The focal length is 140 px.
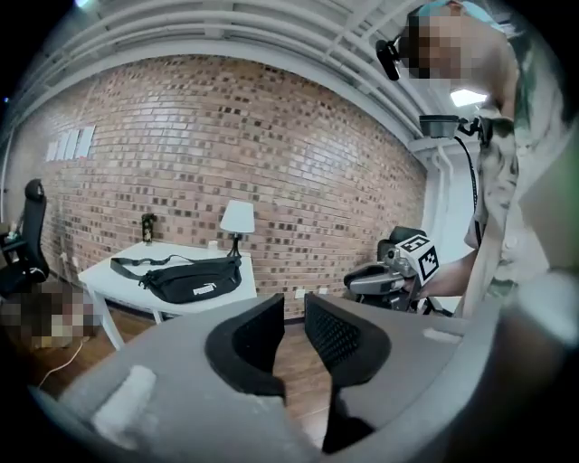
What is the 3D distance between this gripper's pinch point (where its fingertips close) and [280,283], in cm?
108.9

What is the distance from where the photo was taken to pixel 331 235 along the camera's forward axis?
1204 millimetres

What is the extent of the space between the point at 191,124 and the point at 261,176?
648mm

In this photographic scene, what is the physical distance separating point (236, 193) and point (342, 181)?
0.89 meters

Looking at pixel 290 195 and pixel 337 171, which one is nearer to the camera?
pixel 290 195

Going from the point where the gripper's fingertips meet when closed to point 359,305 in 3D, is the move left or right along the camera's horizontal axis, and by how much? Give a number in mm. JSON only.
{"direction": "right", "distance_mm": 41}

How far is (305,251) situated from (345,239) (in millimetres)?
432

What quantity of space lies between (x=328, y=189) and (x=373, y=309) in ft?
3.75

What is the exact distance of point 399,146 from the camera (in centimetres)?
136.5

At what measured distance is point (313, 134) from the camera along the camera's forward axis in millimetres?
980

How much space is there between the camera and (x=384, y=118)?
3.863 ft

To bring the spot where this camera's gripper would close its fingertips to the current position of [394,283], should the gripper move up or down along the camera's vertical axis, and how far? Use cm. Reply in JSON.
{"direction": "down", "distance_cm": 4.5}

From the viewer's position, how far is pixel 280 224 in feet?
3.37

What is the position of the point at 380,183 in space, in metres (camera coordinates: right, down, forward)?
(0.996, -0.511, 1.316)

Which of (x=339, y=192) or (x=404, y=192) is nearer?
(x=339, y=192)

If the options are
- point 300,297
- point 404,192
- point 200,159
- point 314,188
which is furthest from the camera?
point 404,192

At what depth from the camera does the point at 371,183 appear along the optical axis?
4.164 ft

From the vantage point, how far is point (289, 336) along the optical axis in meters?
1.12

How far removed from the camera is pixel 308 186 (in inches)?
41.20

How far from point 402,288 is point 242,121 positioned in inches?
47.13

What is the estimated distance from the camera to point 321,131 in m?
1.00

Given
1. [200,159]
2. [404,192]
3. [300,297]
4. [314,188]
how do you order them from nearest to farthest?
[200,159] < [314,188] < [300,297] < [404,192]

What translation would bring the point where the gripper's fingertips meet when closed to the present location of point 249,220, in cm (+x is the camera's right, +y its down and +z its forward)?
(-25.3, -10.6, 67.7)

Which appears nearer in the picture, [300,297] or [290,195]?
[290,195]

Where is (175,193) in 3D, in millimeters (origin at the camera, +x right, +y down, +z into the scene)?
(-769, -236, 743)

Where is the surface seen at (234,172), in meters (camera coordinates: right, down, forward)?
(-0.380, -0.388, 0.853)

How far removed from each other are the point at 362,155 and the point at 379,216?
701 millimetres
